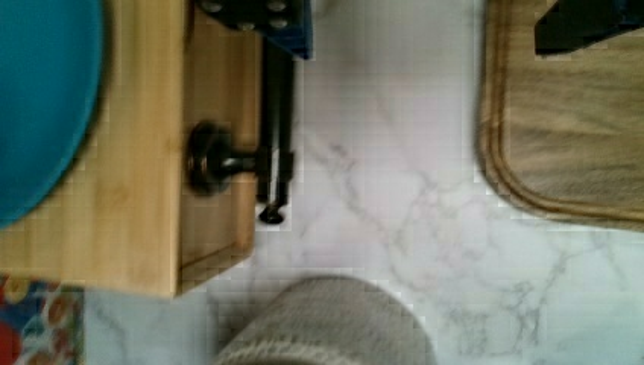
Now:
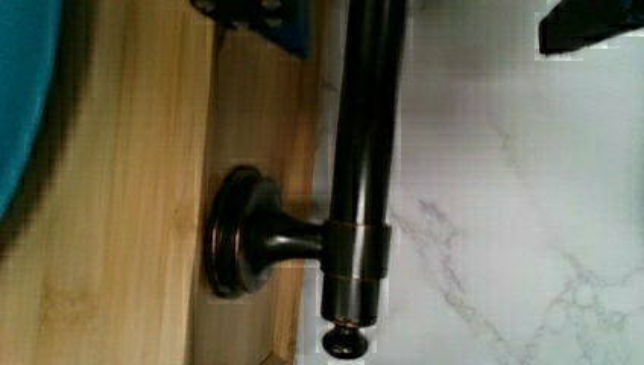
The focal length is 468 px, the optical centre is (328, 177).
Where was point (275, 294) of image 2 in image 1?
[235, 205]
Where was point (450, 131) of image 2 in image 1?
[348, 96]
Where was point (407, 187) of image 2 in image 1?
[322, 134]
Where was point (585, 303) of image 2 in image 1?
[432, 203]
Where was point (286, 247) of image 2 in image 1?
[234, 164]
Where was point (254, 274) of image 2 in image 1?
[216, 180]
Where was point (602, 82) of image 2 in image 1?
[440, 61]
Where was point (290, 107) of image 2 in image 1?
[239, 82]
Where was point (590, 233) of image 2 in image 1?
[434, 158]
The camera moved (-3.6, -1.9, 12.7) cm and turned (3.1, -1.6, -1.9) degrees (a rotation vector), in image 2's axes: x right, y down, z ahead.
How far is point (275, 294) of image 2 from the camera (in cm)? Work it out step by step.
Match in image 1: (235, 205)
Lens distortion: small
Corrected for the turn = (235, 205) rotated by (-3.1, 1.6, 1.9) degrees = (247, 227)
Parallax in y = 227 - 294 = -67 px
Pixels from centre = 227 - 177 = 50 px
Depth = (focal length * move down - pixels from centre * move ahead) / parallax = (468 * (-1.9) - 50 * 12.7) / (-67) = (-889.2 - 635) / (-67) = -1524.2 / (-67) = 22.7 cm
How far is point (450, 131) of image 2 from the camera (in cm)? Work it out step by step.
Match in image 1: (348, 96)
Lens distortion: small
Corrected for the turn = (348, 96) rotated by (-3.1, 1.6, 1.9) degrees = (363, 123)
Parallax in x = 363 - 450 = -87 px
Pixels from centre = 363 - 328 = 35 px
Depth = (focal length * move right - pixels from centre * move ahead) / parallax = (468 * (-3.6) - 35 * 12.7) / (-87) = (-1684.8 - 444.5) / (-87) = -2129.3 / (-87) = 24.5 cm
